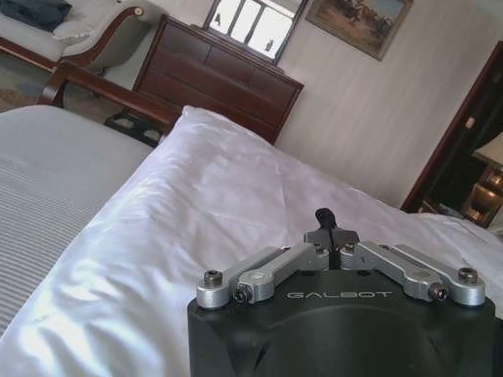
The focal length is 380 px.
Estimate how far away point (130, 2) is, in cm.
248.6
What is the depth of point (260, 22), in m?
3.305
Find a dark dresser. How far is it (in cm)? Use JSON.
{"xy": [192, 68], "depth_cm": 288.6}
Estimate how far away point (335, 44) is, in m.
3.487
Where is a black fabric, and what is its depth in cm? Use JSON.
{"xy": [25, 4], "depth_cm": 252.5}
